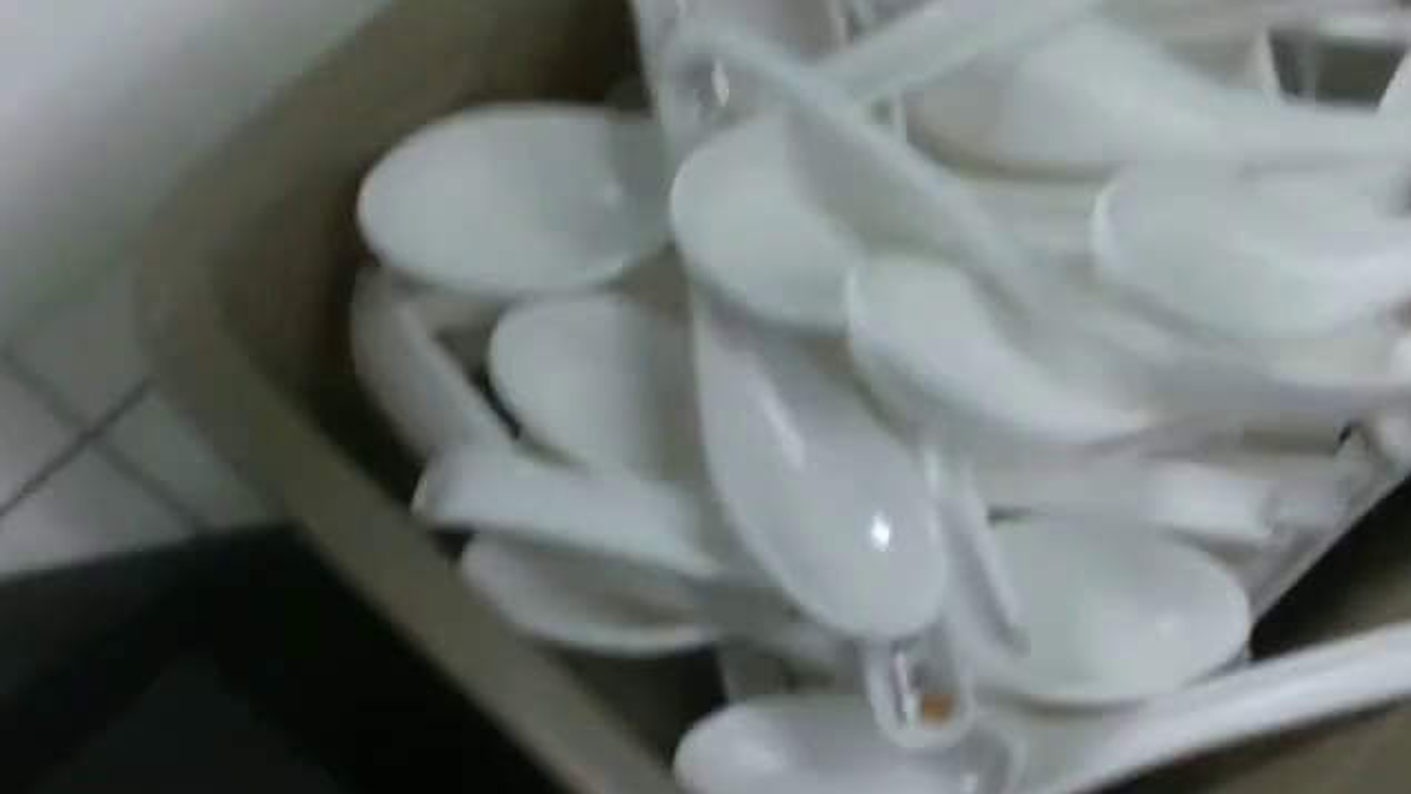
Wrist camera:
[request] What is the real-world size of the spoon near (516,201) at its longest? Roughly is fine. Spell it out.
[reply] Six centimetres
